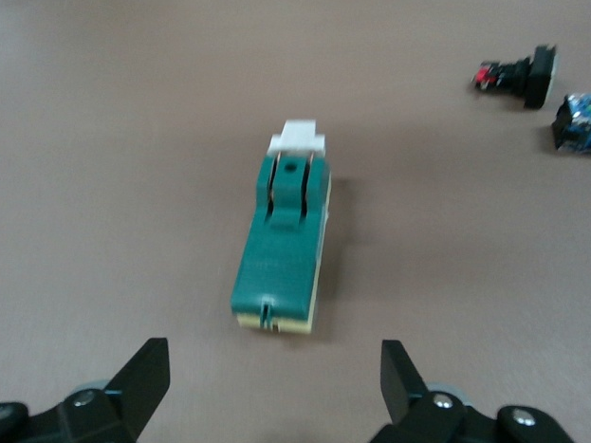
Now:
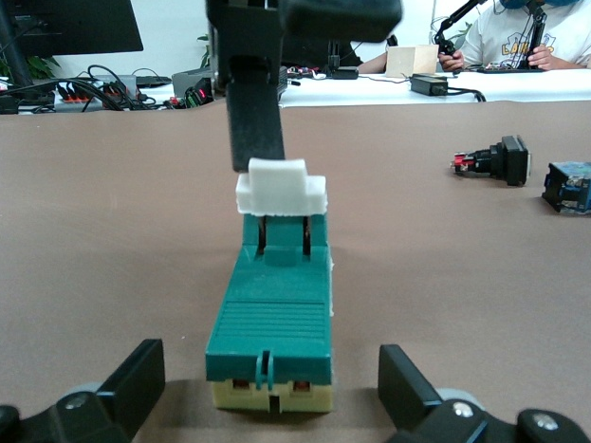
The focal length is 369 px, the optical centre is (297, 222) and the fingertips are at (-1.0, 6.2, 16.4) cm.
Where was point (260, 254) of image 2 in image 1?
[269, 218]
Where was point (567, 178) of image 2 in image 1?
[572, 119]
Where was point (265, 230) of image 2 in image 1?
[273, 196]
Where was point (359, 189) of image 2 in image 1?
[375, 109]
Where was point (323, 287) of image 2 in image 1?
[310, 254]
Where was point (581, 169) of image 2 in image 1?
out of view
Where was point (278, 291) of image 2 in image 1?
[278, 257]
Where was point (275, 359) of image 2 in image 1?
[271, 310]
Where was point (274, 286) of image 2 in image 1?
[276, 251]
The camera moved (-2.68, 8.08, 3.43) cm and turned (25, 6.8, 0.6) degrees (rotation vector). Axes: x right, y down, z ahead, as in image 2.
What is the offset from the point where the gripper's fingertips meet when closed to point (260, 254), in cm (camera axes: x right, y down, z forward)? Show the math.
Same point in image 1: (269, 218)
Lens distortion: small
Corrected for the turn = (269, 218) rotated by (-25, -6.8, -0.6) degrees = (219, 392)
Parallax in y = 392 - 254 = 138 px
Pixels from centre = 392 - 222 = 170 px
Depth = (focal length × move down - pixels from centre × move ahead) / parallax = (369 × 8.08 - 170 × 3.43) / 138 = (2981.52 - 583.1) / 138 = 2398.42 / 138 = 17.4 cm
Right of the camera = (x - centre x) × depth / focal length = (260 - 297) × 17.4 / 369 = -1.7 cm
Down from the camera = (y - centre y) × depth / focal length = (254 - 222) × 17.4 / 369 = 1.5 cm
Offset = (right, down, depth) - fingertips = (-1.7, 1.5, 17.4) - (-1.0, 6.2, 16.4) = (-0.7, -4.7, 1.0) cm
Is that point where the fingertips would close? no
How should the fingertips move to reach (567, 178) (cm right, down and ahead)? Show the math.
Same point in image 1: (572, 119)
Lens distortion: small
Corrected for the turn = (572, 119) rotated by (-25, -6.8, -0.6) degrees = (503, 282)
Parallax in y = 282 - 178 = 104 px
Pixels from centre = 282 - 222 = 60 px
Depth = (focal length × move down - pixels from centre × move ahead) / parallax = (369 × 8.08 - 60 × 3.43) / 104 = (2981.52 - 205.8) / 104 = 2775.72 / 104 = 26.7 cm
Right of the camera ≈ 19.8 cm
Down from the camera ≈ -3.2 cm
Offset = (right, down, depth) - fingertips = (19.8, -3.2, 26.7) - (-1.0, 6.2, 16.4) = (20.8, -9.4, 10.3) cm
Is that point where the fingertips would close? no
